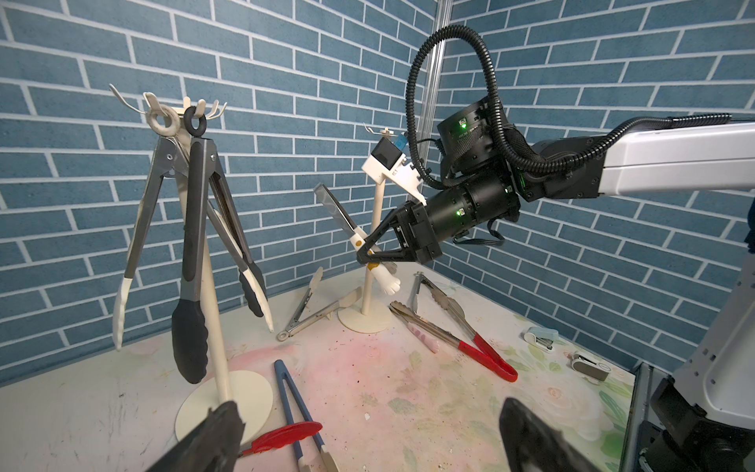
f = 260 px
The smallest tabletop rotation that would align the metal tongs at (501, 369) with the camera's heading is 55 degrees.
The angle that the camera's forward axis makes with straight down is 69 degrees.
